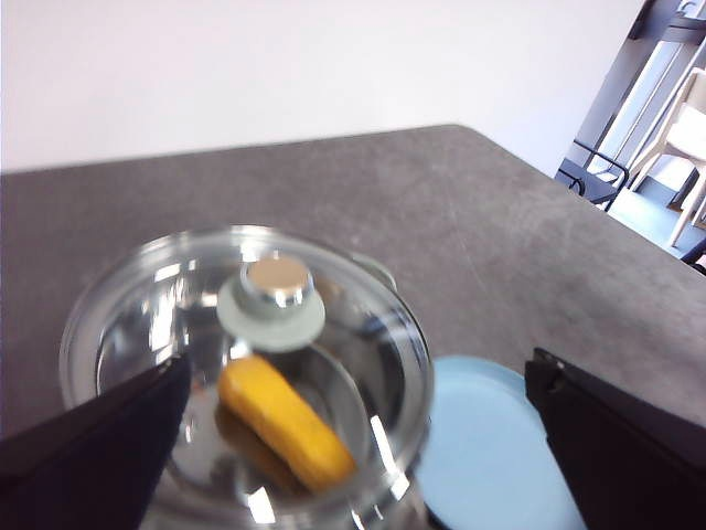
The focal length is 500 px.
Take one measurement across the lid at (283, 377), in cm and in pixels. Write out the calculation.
True size: about 23.3 cm
Edges: (61, 377), (430, 377)
Size in pixels = 430 - 61 = 369 px
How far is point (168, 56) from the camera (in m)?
0.686
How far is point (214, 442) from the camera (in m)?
0.392
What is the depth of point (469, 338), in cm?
60.1
